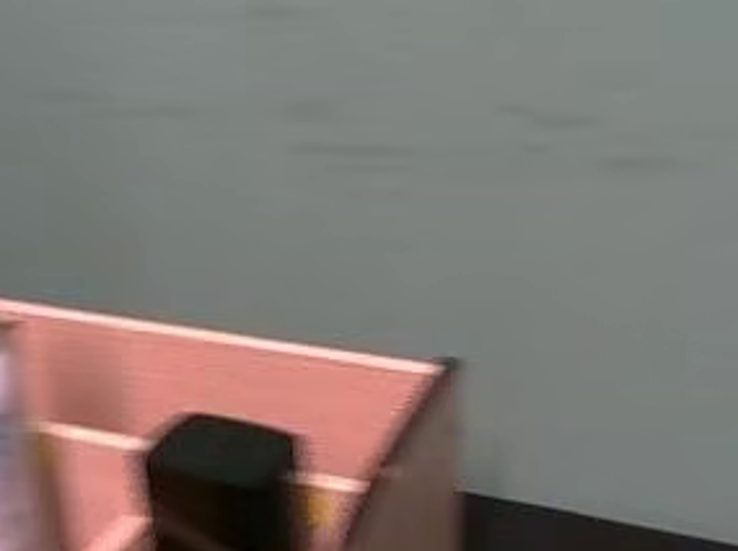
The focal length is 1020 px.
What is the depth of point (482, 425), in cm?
48.6
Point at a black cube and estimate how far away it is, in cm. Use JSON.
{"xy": [223, 492], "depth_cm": 24.5}
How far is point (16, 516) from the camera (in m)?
0.28
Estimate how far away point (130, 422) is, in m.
0.36
